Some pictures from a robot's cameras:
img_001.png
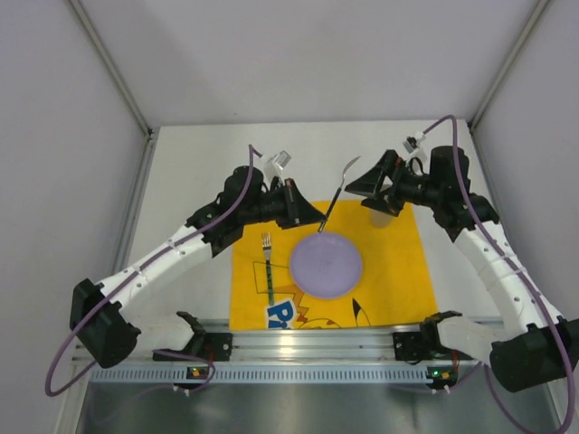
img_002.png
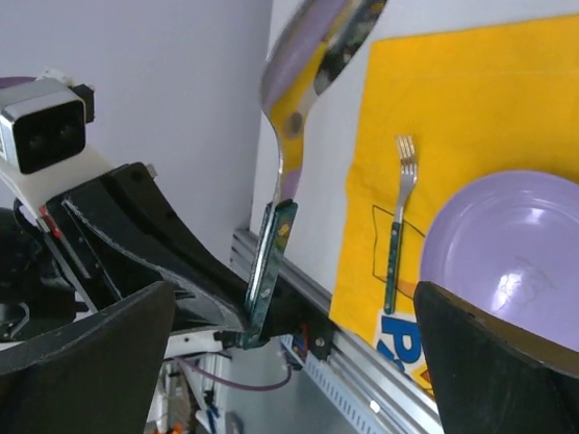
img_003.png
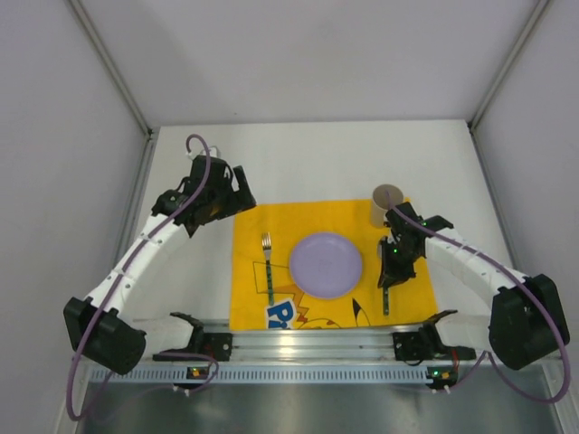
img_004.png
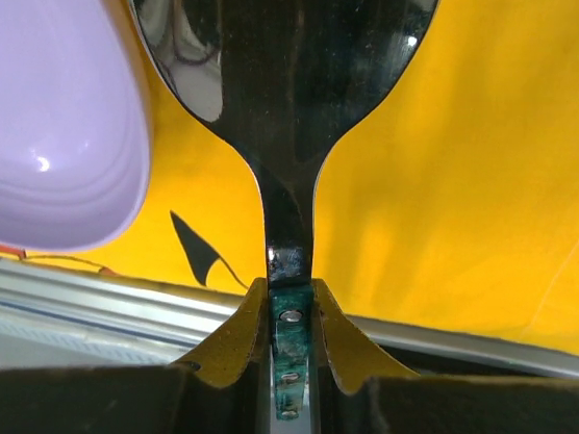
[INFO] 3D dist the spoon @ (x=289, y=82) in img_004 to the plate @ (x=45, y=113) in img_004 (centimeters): 13
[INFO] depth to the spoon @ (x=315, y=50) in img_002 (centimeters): 12
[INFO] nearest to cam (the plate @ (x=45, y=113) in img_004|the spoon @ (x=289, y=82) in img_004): spoon
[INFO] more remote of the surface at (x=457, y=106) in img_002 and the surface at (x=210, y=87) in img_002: surface at (x=210, y=87) in img_002
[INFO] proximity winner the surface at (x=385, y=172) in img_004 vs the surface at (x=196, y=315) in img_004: surface at (x=385, y=172) in img_004
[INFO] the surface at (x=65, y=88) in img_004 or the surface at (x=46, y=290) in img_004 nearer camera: surface at (x=65, y=88) in img_004
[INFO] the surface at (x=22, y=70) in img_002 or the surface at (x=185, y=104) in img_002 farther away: surface at (x=185, y=104) in img_002
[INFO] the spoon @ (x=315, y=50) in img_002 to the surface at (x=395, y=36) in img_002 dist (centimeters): 41
